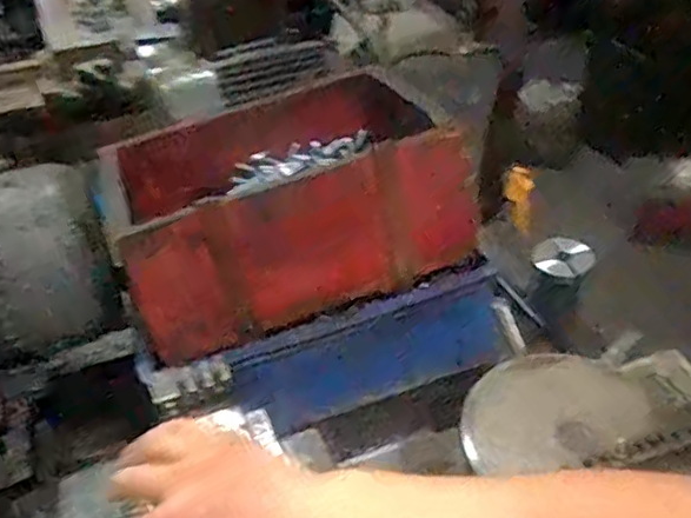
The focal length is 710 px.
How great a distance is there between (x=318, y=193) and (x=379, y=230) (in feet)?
0.27

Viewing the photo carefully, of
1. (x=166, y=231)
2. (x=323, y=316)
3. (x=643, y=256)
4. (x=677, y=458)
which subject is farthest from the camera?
(x=643, y=256)

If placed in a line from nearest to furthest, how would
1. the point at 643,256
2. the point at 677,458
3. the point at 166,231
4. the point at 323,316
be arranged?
the point at 677,458 < the point at 166,231 < the point at 323,316 < the point at 643,256

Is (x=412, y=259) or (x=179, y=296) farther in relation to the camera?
(x=412, y=259)

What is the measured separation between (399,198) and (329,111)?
22.9cm

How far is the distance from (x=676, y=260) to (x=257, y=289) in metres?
0.77

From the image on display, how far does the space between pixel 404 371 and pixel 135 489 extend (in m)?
0.47

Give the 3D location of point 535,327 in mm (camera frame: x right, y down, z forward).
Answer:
(239, 87, 894)

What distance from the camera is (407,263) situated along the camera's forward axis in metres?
0.77

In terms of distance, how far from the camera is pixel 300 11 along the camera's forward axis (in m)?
1.27

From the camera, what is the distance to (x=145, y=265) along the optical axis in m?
0.65

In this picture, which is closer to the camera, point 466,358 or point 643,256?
point 466,358

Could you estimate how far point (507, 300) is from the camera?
921mm

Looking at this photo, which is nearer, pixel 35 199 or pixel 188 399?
pixel 188 399

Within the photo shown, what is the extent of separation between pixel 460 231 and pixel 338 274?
13.9 cm

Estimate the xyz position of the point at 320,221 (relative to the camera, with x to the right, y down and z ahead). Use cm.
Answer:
(-2.5, -3.8, 71.6)

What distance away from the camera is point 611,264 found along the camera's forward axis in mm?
1294

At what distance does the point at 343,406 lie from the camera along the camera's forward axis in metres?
0.80

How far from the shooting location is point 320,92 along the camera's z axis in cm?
89.3

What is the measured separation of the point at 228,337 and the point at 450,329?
0.840 feet

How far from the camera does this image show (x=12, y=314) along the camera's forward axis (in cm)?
67.6

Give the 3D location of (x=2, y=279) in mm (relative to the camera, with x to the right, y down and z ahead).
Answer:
(-325, 20, 668)

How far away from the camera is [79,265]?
69.5 centimetres
